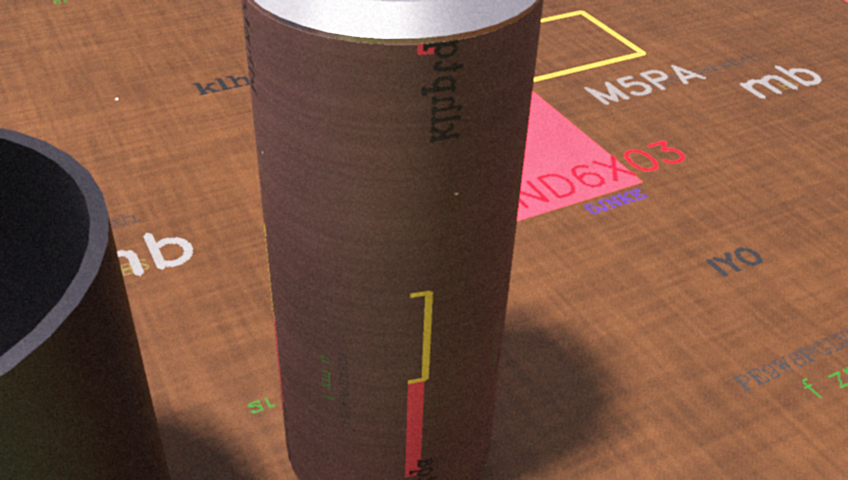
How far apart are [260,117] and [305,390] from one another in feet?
0.213

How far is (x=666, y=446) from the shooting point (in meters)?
0.242

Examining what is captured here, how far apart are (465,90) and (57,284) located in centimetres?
10.1

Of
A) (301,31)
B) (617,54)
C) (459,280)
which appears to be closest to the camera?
(301,31)

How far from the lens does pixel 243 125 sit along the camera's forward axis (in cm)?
36.1

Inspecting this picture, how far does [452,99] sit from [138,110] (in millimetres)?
254

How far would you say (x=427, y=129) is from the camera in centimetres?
14.9

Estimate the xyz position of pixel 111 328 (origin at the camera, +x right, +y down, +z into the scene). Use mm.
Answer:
(-51, 15, 149)

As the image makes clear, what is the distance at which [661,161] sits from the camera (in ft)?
1.149

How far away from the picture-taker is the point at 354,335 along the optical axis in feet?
0.585

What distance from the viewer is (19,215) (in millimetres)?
182

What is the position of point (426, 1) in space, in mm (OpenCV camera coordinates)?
(0, -37, 139)

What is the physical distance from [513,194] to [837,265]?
0.586 feet

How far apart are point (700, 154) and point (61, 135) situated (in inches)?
9.82

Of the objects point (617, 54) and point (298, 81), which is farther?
point (617, 54)

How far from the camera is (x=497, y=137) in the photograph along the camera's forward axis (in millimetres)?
158

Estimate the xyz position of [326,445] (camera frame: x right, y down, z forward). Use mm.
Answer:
(-22, 46, 204)

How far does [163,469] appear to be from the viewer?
0.186m

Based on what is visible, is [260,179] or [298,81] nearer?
[298,81]

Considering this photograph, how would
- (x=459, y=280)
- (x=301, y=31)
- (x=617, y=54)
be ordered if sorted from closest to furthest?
(x=301, y=31), (x=459, y=280), (x=617, y=54)

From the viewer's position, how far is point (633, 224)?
318 millimetres

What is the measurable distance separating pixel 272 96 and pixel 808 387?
0.185 meters
